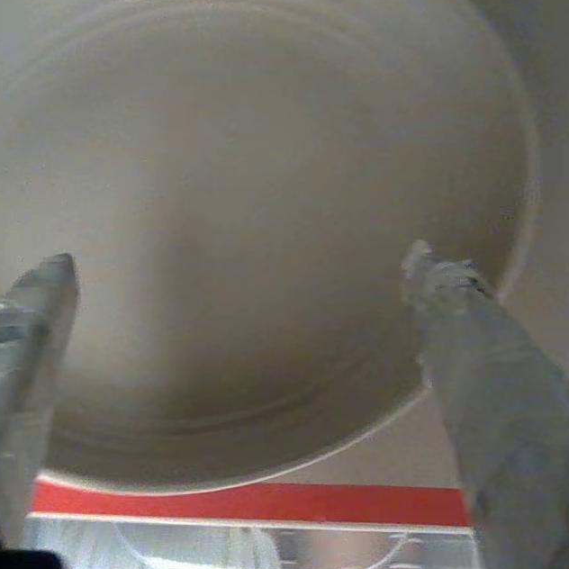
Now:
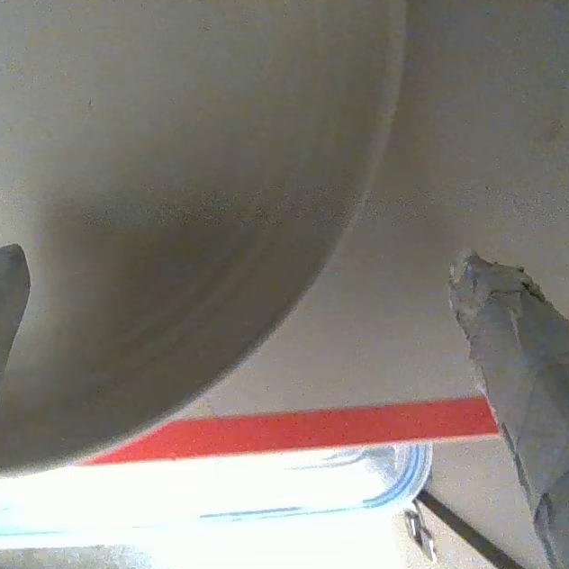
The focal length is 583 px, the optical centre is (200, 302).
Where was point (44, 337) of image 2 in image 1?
[204, 398]
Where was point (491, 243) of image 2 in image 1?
out of view
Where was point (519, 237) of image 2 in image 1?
out of view
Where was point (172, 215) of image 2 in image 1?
[324, 306]
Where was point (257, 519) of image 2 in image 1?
out of view
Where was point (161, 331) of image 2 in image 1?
[312, 400]
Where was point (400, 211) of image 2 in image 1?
[532, 317]
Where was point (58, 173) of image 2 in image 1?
[228, 267]
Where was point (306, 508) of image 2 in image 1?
out of view
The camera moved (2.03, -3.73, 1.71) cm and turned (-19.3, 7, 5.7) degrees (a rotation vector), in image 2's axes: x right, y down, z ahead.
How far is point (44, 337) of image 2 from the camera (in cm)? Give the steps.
In image 1: (204, 398)
Lens distortion: small
Corrected for the turn = (204, 398) rotated by (19.3, -7, -5.7) degrees = (132, 203)
Parallax in y = 203 - 337 = -134 px
Pixels from centre = 203 - 302 = -99 px
Depth = (focal length × move down - pixels from centre × move ahead) / parallax = (583 × (-3.73) - (-99) × 1.71) / (-134) = (-2174.59 - (-169.29)) / (-134) = -2005.3 / (-134) = 15.0 cm
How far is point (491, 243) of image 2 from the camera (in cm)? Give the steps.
In image 1: out of view, so can't triangulate
Depth ≈ 14.8 cm
